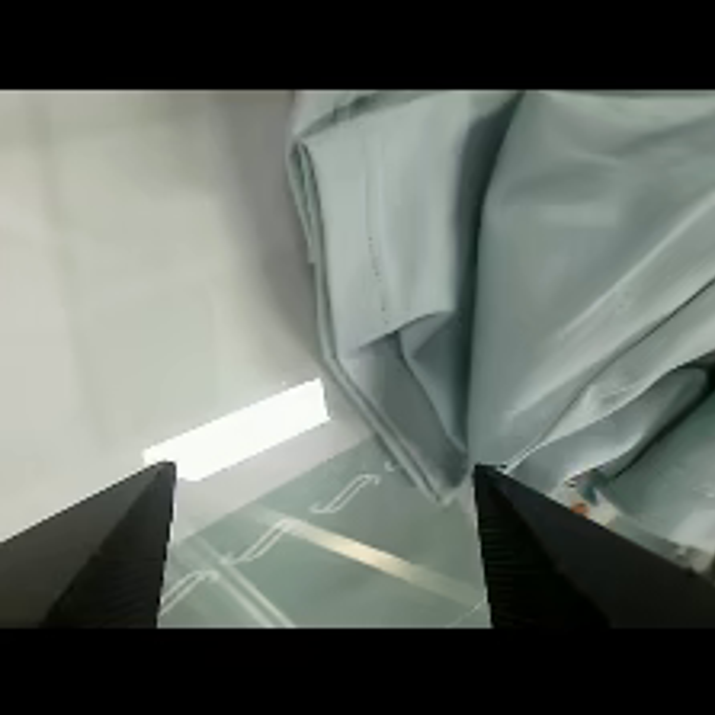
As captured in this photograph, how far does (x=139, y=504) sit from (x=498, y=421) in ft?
0.607

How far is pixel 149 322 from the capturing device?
7.53 inches

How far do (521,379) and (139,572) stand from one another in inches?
7.10

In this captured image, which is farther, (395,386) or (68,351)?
(395,386)

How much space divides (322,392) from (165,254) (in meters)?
0.074

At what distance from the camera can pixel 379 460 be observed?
27.4 centimetres

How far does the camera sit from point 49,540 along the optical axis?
86mm

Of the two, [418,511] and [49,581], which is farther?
[418,511]

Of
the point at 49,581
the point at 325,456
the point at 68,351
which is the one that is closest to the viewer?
the point at 49,581

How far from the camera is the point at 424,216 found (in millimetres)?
248

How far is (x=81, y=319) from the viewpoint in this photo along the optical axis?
0.178 m

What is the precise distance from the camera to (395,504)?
0.289m

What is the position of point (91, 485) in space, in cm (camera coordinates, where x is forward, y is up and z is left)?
(19.4, -3.3, 6.8)

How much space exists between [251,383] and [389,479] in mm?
83

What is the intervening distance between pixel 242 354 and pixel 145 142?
6.4 cm

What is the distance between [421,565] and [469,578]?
42 millimetres

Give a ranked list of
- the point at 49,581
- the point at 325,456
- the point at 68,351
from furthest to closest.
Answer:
the point at 325,456 → the point at 68,351 → the point at 49,581

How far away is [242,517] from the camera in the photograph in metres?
0.236

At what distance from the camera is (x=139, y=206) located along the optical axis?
7.07 inches

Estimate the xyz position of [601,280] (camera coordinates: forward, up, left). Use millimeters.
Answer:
(247, 24, -77)

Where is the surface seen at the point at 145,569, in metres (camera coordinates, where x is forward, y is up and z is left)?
(0.103, -0.029, 0.029)

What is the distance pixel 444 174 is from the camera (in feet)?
0.808

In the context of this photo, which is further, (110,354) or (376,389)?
(376,389)
